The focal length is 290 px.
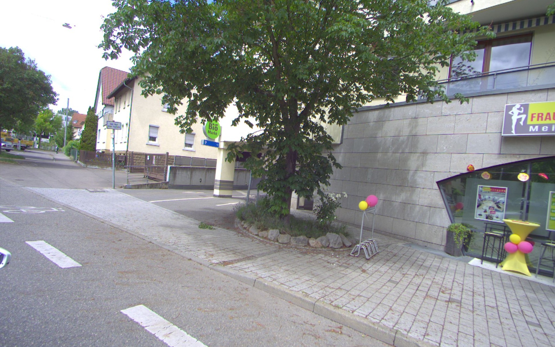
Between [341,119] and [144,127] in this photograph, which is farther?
[144,127]

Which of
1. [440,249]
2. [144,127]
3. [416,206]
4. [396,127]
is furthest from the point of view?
[144,127]

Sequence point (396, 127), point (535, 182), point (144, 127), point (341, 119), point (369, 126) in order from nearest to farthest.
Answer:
point (341, 119) → point (535, 182) → point (396, 127) → point (369, 126) → point (144, 127)

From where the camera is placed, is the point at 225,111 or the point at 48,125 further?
the point at 48,125

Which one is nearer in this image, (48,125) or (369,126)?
(369,126)

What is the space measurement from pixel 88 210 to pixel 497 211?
36.0 ft

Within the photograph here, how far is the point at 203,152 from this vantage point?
28508mm

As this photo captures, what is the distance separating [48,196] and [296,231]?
8.07 meters

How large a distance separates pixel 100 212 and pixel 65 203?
1.61 m

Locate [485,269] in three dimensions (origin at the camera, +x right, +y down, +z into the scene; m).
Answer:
(4.79, 1.96, 6.60)

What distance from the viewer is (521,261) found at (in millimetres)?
6548

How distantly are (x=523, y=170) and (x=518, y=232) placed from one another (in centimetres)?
152

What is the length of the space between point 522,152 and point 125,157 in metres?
25.6

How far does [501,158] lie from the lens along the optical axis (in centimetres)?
721

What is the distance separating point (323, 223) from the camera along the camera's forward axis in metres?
7.46

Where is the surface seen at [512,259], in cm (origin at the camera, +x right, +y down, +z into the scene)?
(544, 175, 666)

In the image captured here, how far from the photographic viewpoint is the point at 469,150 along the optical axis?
772cm

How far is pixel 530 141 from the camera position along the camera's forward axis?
22.5ft

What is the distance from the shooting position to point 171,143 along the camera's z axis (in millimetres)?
26491

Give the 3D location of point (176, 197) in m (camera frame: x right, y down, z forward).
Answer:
(-4.53, 0.70, 12.65)

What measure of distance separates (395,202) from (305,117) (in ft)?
13.8

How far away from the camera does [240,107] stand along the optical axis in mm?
5709

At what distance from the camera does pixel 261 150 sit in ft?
22.6
